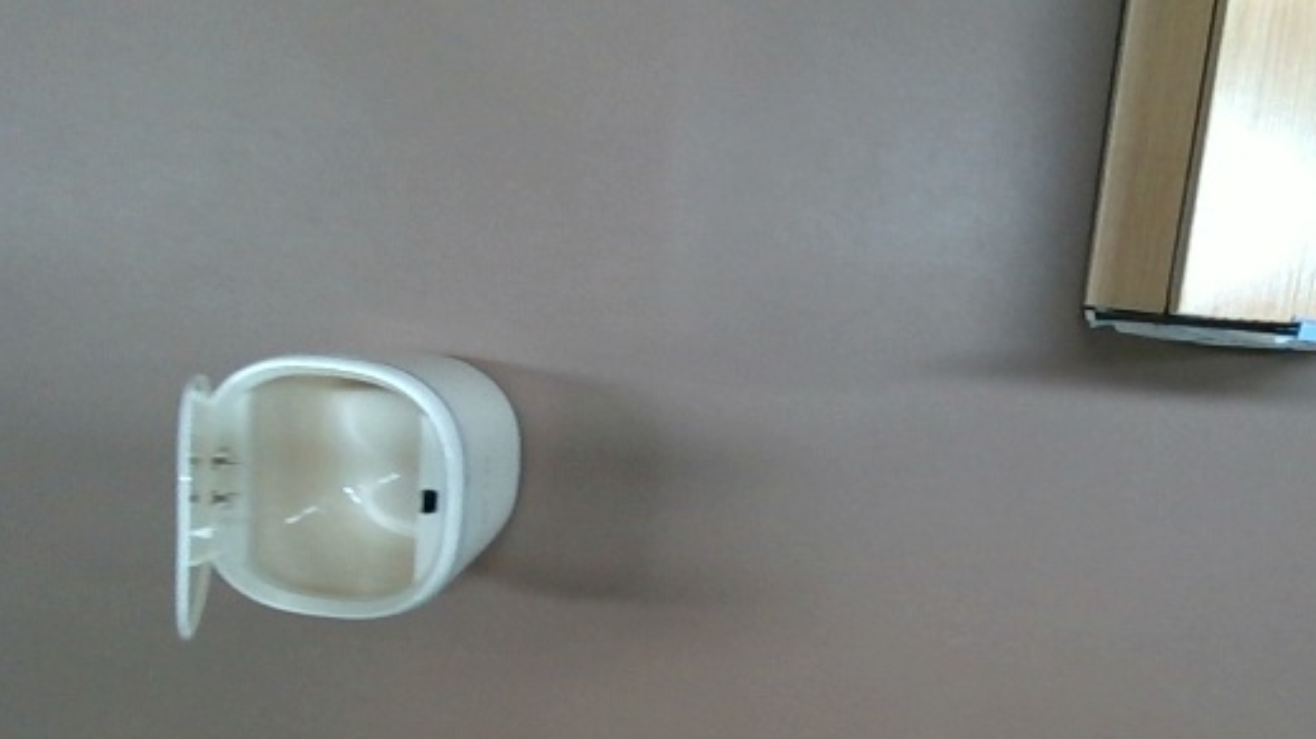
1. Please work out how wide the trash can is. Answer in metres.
0.169 m
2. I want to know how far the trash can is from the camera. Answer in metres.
0.578 m
